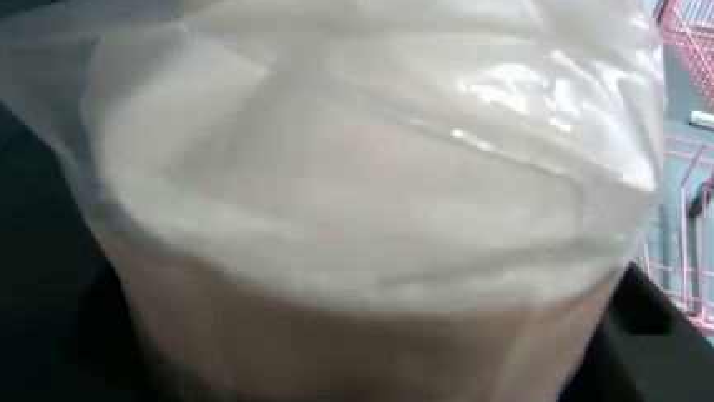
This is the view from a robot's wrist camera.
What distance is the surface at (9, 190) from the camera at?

30.0 cm

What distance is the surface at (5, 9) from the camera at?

30.3 cm

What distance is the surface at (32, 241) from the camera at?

28.1 cm

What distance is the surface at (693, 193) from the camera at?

167.8 cm

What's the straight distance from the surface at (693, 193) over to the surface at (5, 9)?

181.9 cm

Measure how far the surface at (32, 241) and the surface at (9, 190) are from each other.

4.3 cm

